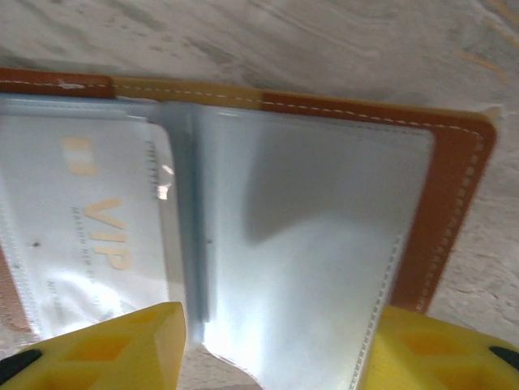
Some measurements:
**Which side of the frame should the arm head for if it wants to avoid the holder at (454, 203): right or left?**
left

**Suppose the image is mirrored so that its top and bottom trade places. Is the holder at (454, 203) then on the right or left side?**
right

